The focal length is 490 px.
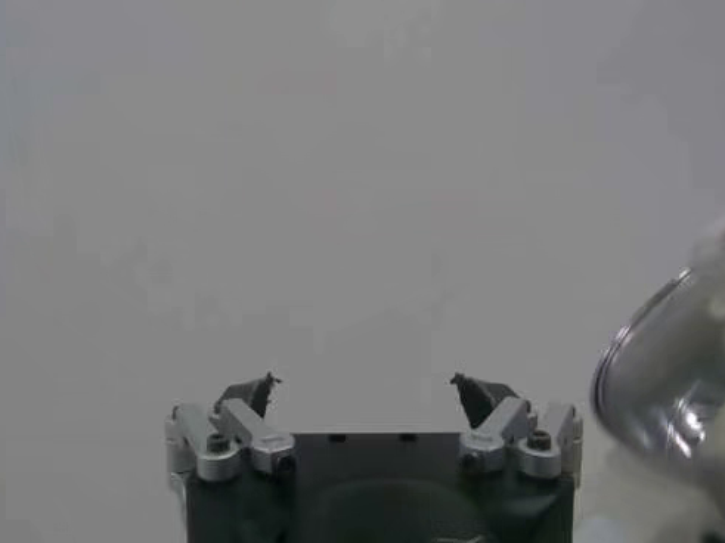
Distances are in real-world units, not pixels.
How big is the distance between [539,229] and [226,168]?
381 millimetres

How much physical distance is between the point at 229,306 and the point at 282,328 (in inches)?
2.75

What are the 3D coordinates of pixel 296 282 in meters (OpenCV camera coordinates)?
(-0.081, 0.013, 0.586)

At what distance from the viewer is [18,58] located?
0.556 m

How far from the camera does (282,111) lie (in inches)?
22.59

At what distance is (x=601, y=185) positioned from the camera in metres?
0.586

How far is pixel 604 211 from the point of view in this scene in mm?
587

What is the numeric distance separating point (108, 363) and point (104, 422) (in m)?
0.075

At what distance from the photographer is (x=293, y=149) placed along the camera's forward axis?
1.895 ft

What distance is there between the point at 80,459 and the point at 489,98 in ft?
2.192

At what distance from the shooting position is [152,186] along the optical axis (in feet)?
1.880

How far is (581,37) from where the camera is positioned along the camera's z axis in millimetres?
578

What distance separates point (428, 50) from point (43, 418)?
65.0cm

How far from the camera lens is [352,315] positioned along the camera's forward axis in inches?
23.23

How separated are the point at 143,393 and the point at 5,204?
28.5cm

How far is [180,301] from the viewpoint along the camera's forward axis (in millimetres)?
582

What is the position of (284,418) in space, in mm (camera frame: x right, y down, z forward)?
(-97, 179, 589)

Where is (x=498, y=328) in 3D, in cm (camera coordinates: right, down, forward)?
(16.3, 6.9, 59.6)
